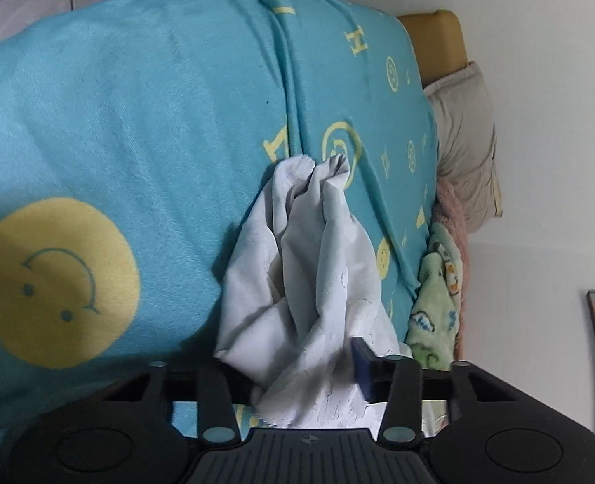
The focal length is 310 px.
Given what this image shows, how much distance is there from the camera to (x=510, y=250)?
127.7cm

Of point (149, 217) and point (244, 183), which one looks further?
point (244, 183)

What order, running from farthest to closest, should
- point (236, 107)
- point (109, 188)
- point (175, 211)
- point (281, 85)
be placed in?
point (281, 85) → point (236, 107) → point (175, 211) → point (109, 188)

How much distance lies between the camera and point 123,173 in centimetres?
12.7

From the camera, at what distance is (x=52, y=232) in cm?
9.6

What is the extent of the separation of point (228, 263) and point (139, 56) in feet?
0.43

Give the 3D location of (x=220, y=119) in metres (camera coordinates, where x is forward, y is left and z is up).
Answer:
(0.181, 0.049, 0.078)

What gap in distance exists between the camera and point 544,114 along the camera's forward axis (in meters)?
0.85

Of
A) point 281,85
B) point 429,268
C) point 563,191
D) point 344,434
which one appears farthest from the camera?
point 563,191

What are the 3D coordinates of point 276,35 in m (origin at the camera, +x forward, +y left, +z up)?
(0.223, 0.020, 0.180)

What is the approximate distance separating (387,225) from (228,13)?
1.153 feet

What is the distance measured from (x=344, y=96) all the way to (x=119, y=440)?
373 millimetres

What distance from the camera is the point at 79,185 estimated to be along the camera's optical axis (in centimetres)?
10.7

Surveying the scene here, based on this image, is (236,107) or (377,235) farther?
(377,235)

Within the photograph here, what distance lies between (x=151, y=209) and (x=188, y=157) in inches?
1.51

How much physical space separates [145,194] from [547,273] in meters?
1.56

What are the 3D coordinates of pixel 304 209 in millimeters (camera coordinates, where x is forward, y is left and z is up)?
(188, -4, 20)

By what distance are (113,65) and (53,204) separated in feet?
0.25

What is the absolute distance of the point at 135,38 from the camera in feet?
0.42

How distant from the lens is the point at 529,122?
910 mm

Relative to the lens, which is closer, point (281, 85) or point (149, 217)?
point (149, 217)

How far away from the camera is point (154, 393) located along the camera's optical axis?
7.3 centimetres

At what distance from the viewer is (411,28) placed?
31.91 inches
